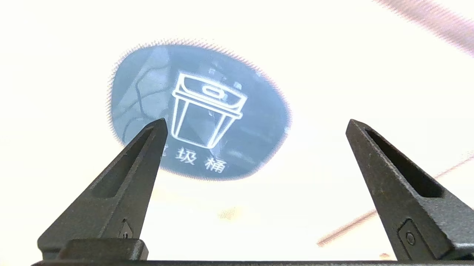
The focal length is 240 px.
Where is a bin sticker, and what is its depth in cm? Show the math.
Location: (200, 111)
Edges: (111, 83), (283, 140)
Apparent size = √((283 - 111)² + (140 - 83)²) = 181 px
Real size ≈ 9.8 cm
Depth = focal length × real size / apparent size = 240 × 9.8 / 181 = 13.0 cm
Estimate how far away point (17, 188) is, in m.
0.17
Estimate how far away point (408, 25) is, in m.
0.10
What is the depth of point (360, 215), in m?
0.20
